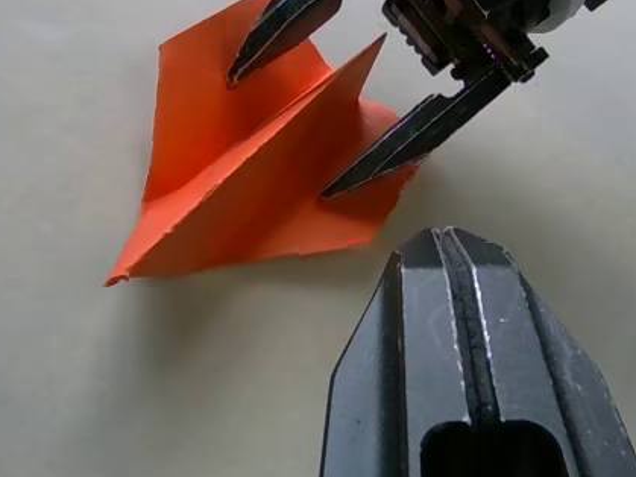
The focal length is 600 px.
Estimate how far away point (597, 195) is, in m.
0.32
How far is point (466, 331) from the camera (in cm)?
6.8
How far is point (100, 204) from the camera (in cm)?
18.5
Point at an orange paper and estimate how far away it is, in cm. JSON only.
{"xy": [246, 157], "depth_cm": 18.2}
